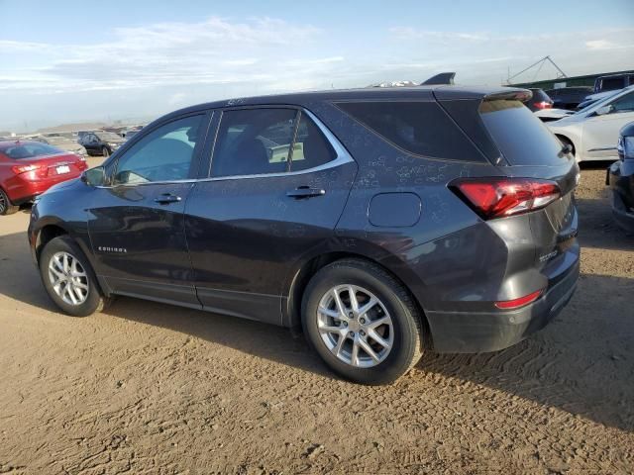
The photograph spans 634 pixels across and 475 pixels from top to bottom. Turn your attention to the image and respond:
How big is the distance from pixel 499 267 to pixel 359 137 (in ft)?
3.67

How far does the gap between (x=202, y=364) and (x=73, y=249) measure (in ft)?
5.77

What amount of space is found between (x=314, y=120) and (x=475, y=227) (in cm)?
125

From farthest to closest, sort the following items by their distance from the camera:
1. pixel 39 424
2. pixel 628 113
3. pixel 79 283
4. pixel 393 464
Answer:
pixel 628 113 → pixel 79 283 → pixel 39 424 → pixel 393 464

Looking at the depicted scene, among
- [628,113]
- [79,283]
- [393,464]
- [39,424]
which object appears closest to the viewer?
[393,464]

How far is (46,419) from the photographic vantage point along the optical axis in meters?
3.22

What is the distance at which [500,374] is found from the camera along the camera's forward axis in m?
3.38

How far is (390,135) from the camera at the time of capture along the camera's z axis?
3.16 m

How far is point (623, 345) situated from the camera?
11.8 feet

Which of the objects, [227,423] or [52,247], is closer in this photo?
[227,423]

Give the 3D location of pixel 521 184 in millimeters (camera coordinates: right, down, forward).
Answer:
(1072, -278, 2832)

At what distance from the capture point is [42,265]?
4.91 meters

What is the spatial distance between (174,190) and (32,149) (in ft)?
31.1

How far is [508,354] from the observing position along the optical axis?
3605 millimetres

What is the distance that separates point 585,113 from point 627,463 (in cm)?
904

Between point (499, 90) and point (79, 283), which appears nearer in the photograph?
point (499, 90)

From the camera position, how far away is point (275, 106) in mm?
3656

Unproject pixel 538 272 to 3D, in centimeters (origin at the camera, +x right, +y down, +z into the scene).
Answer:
(121, 19, 296)

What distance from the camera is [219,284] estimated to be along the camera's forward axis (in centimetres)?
380

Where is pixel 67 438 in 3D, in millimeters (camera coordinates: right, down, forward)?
(-1385, 1121, 3004)

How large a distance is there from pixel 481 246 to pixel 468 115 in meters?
0.76

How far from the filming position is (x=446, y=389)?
3.27 meters

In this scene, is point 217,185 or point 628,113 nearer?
point 217,185
